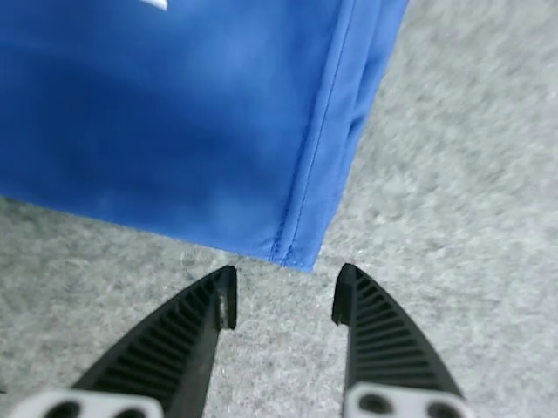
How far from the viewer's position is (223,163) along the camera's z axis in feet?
0.529

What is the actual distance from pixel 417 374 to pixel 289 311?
0.098m

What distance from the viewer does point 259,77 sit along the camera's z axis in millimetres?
160

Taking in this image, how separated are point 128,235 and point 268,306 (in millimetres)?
68

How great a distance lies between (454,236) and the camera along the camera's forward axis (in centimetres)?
17.6

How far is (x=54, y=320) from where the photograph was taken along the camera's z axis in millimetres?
174

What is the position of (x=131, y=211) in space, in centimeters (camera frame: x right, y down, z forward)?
(-5.8, 0.3, 16.3)

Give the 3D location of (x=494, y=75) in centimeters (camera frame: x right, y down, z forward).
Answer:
(9.5, -5.5, 17.0)

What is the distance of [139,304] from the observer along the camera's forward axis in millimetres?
174

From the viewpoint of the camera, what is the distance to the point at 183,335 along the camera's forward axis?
0.098 m

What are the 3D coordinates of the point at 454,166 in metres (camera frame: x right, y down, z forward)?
(0.079, -0.016, 0.173)

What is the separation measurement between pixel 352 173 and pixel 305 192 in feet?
0.085

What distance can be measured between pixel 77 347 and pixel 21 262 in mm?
44

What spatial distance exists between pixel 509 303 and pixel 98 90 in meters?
0.200

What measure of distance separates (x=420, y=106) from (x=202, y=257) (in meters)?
0.114

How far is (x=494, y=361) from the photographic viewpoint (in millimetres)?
183

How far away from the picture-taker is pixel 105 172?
6.32 inches

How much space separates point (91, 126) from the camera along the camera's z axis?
159 mm
